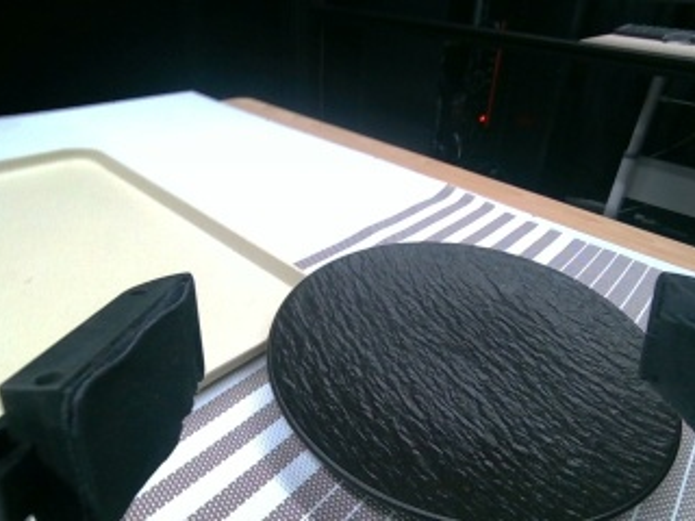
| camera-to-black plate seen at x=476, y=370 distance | 25 centimetres |
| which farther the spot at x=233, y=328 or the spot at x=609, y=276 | the spot at x=609, y=276 |
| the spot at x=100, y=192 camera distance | 44 centimetres |
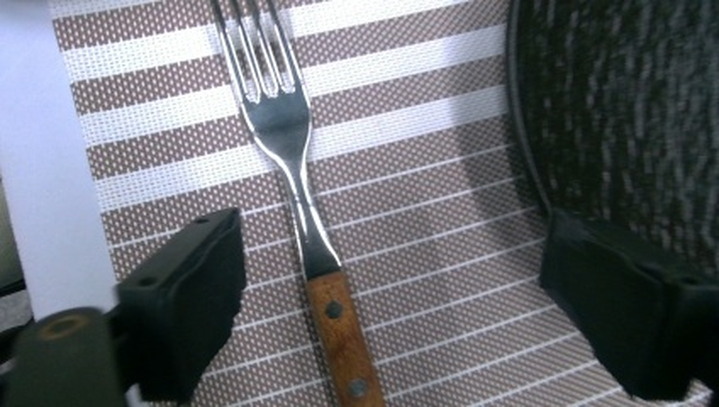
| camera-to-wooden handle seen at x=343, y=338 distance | 12 centimetres |
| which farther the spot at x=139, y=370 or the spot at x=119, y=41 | the spot at x=119, y=41 |
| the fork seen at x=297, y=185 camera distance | 13 centimetres |
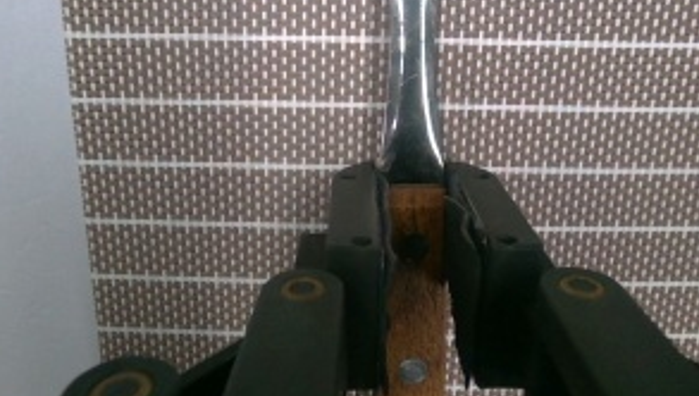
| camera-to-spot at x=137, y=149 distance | 11 centimetres |
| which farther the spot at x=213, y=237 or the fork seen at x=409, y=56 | the spot at x=213, y=237 |
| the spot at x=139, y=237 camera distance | 11 centimetres |
